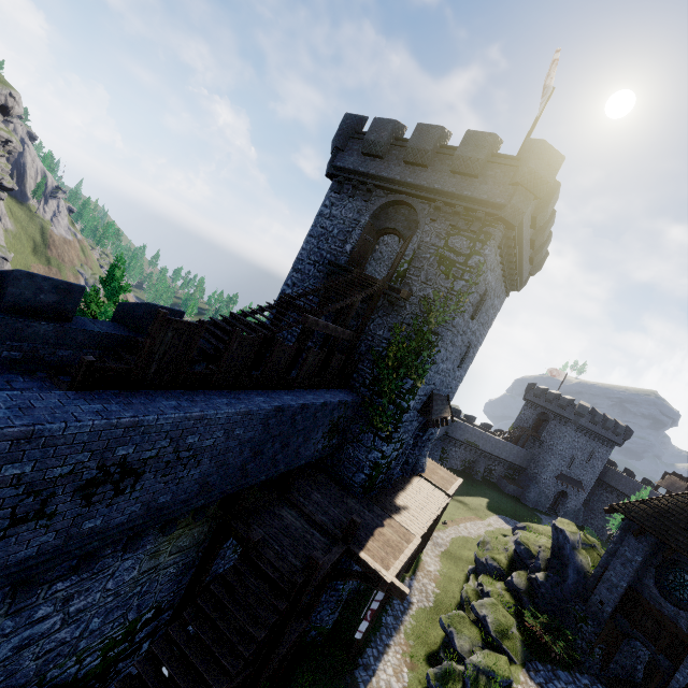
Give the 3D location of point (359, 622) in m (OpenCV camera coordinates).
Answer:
(0.77, 13.70, 16.89)

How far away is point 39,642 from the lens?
7055 millimetres

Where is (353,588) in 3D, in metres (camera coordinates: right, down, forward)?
(0.48, 12.79, 17.98)

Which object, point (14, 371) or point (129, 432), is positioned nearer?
point (129, 432)

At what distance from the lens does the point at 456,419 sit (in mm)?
49844

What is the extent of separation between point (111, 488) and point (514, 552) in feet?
82.6

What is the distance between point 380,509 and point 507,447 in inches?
1765

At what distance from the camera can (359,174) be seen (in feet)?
59.9

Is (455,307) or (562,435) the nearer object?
(455,307)

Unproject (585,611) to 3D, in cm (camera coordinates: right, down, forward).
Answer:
(1270, 1406, 1811)

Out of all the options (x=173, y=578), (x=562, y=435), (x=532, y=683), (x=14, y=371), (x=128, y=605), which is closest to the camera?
(x=14, y=371)

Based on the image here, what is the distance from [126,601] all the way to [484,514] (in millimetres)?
39766

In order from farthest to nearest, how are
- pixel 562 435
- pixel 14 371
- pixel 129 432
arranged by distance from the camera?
pixel 562 435 → pixel 14 371 → pixel 129 432

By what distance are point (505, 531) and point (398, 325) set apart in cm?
3218

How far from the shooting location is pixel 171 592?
34.9 feet

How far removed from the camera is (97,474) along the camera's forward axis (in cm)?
579

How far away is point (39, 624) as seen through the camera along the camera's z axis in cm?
684

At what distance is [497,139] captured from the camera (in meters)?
15.0

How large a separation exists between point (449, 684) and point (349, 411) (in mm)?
12009

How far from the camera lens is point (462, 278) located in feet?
50.3

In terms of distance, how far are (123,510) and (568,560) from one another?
2352cm

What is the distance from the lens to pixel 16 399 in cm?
493

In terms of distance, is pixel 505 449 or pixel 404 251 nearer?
pixel 404 251
